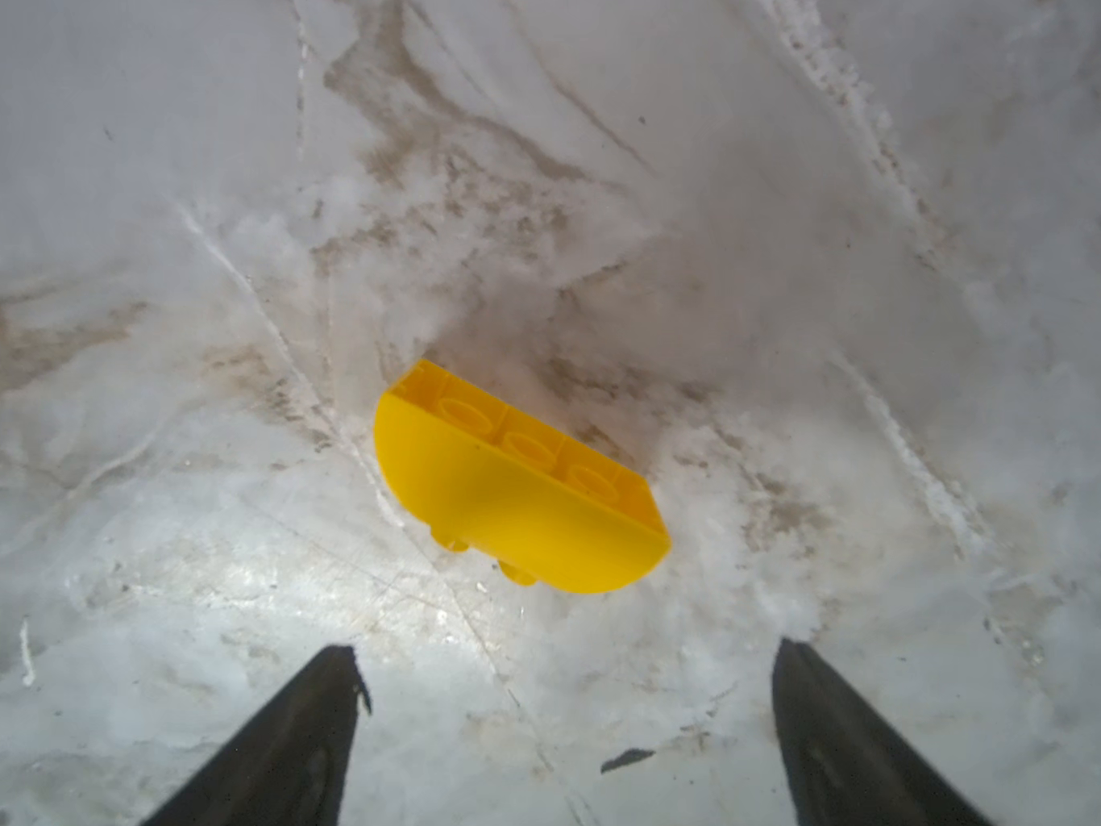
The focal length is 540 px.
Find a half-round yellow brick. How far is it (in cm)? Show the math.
Position in the image: (518, 486)
Opposite edges: (374, 420), (651, 569)
Span in the image = √((651 - 374)² + (569 - 420)²) = 315 px
Real span ≈ 6.2 cm
Depth = focal length · real span / span in the image = 540 · 6.2 / 315 = 10.6 cm
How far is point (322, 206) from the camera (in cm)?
12.6
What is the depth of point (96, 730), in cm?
14.7
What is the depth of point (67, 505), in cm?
13.6
